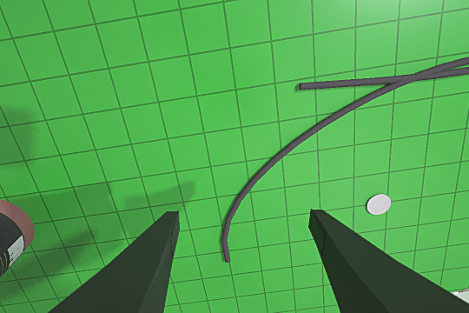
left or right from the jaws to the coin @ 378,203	Right.
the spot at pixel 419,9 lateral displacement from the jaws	0.129 m right.
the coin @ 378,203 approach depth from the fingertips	0.107 m.
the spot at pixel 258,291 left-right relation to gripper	Right.
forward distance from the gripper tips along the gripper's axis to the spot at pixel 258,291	0.108 m.
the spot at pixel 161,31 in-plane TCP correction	0.055 m left, 0.085 m up.
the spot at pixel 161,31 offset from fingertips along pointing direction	0.109 m.
